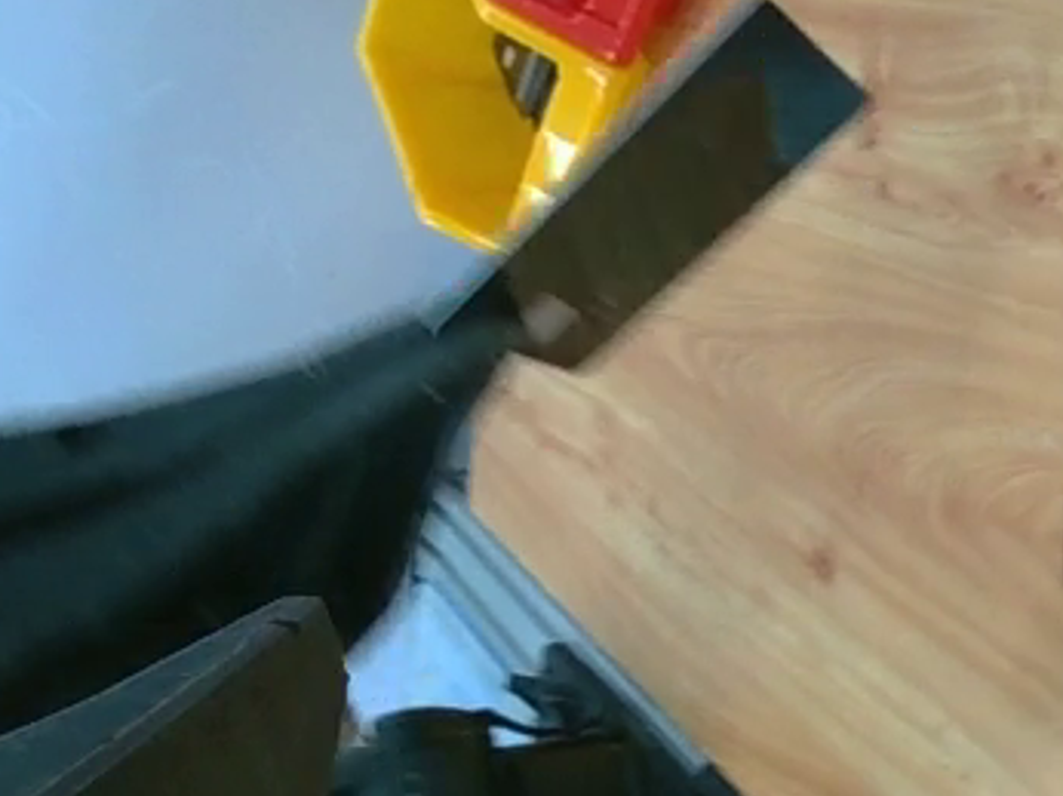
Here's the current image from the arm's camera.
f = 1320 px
Give me the longest visible dimension of the grey credit card. Use cm. Format: JSON
Answer:
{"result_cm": 7.5}
To pick up the grey credit card, how wide is it across? Use cm. Format: JSON
Answer:
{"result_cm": 3.0}
Determine the distance from the yellow bin at x=465, y=63 to the grey credit card at x=735, y=115. Use cm. Format: JSON
Answer:
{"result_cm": 51.0}
